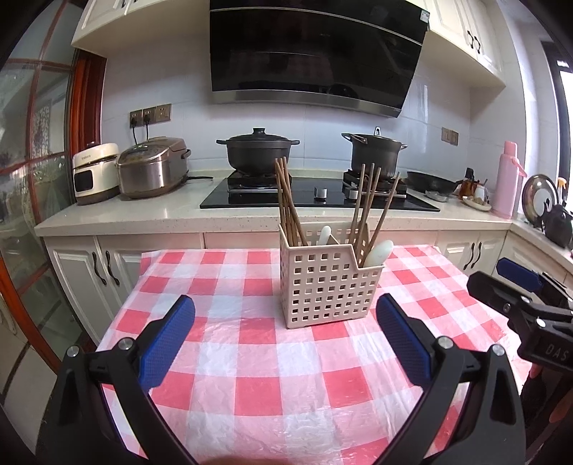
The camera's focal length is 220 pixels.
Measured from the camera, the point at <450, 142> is 106 cm away.
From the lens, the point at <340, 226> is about 35 cm away.
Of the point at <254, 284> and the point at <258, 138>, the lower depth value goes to the point at <254, 284>.
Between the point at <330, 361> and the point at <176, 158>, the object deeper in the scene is the point at <176, 158>.
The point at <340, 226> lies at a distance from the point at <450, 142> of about 136 cm.
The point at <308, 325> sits 33 cm from the camera.
